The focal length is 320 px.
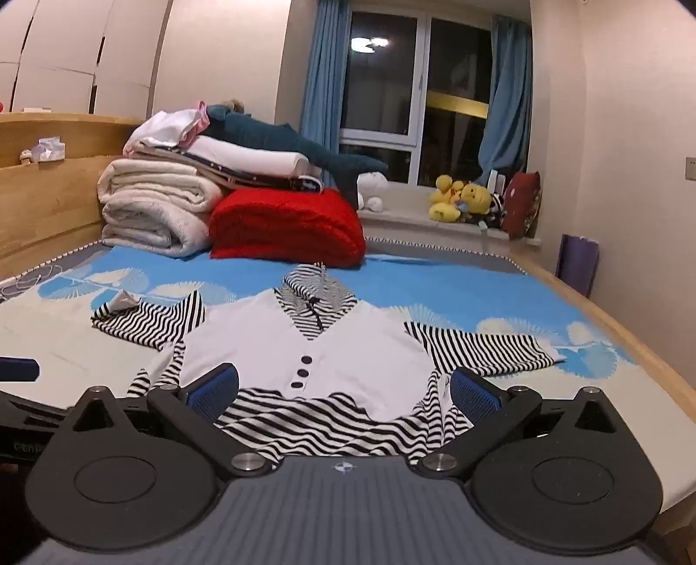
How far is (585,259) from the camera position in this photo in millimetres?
1231

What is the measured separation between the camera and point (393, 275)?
3.749 feet

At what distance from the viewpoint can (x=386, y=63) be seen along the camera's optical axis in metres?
2.06

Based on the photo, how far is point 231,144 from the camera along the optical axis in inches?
47.23

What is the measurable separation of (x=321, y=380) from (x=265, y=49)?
168.6 cm

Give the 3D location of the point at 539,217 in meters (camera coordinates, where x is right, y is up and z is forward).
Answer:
(1.038, 0.386, 1.486)

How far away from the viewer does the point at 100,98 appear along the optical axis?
109.1cm

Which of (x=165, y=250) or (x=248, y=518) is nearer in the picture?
(x=248, y=518)

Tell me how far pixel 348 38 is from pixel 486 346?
237.1cm

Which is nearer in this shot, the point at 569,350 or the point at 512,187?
the point at 569,350

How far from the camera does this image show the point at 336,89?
78.39 inches

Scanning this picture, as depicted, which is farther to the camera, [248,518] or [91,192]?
[91,192]

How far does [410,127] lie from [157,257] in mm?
1978

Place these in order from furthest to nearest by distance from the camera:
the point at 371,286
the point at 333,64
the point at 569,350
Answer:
1. the point at 333,64
2. the point at 371,286
3. the point at 569,350

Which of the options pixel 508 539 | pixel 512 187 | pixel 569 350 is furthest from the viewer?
pixel 512 187

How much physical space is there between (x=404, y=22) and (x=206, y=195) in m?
2.14

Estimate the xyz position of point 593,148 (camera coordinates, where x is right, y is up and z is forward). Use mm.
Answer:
(1296, 732, 1207)

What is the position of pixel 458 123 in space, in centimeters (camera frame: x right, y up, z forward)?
(88.0, 127.1, 216.1)

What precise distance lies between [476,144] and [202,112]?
6.378 ft

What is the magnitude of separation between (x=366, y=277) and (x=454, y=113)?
6.014ft

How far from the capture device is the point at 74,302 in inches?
27.23

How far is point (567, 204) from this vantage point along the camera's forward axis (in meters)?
1.40

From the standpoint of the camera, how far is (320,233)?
3.647 ft
